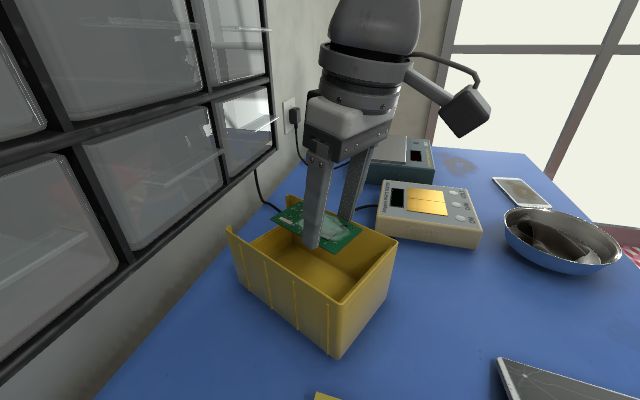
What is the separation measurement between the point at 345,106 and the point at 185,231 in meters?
0.33

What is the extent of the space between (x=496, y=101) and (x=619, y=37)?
489mm

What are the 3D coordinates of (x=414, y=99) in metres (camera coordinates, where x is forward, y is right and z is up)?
(1.568, 0.544, 0.579)

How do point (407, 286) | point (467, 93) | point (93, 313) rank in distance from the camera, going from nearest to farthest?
point (467, 93) < point (93, 313) < point (407, 286)

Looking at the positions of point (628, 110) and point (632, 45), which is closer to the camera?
point (632, 45)

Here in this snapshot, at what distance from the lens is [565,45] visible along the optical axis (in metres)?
1.25

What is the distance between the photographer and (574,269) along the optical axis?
1.278 ft

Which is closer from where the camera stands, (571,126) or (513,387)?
(513,387)

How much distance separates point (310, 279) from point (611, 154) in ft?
6.22

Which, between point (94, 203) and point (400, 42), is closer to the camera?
point (94, 203)

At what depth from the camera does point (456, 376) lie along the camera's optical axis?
29.0cm

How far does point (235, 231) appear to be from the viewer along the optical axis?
55.6 centimetres

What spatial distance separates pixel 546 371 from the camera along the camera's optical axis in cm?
28.6

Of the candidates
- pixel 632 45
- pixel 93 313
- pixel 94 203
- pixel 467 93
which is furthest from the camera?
pixel 632 45

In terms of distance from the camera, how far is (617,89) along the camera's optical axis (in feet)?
4.26

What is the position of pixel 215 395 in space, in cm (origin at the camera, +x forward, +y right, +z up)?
(27.6, -10.6, -19.8)

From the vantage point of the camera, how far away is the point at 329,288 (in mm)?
389

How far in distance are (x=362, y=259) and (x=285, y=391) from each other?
0.18 m

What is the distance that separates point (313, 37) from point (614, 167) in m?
1.74

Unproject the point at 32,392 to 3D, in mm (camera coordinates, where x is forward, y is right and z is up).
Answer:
(249, -263, -176)

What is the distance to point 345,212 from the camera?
0.32 meters

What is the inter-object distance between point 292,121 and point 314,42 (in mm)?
329

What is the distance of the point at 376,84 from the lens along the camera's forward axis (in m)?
0.19
